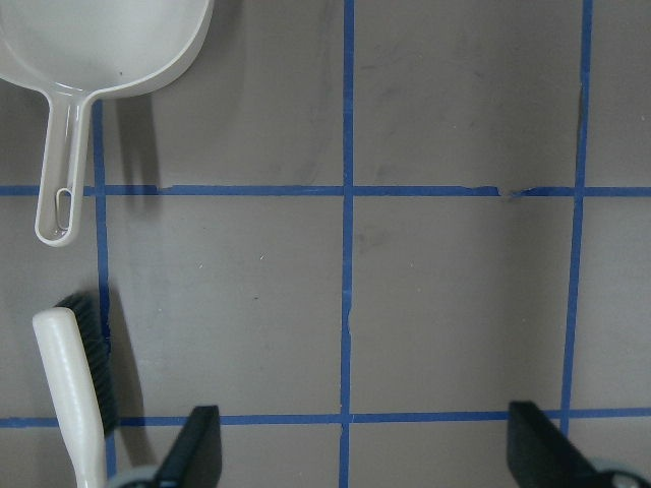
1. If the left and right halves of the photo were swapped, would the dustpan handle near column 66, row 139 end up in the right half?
yes
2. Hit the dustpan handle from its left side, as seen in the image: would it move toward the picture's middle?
yes
